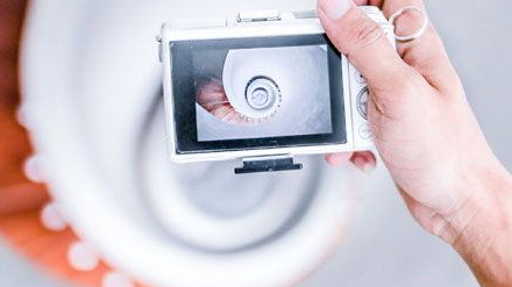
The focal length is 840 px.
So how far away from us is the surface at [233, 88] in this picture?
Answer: 44.0 cm.
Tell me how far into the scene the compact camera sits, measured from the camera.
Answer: 44.1 cm.
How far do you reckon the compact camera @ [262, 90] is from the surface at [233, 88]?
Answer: 1.5 cm.
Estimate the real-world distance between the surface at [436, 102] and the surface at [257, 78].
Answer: 9.6 cm.
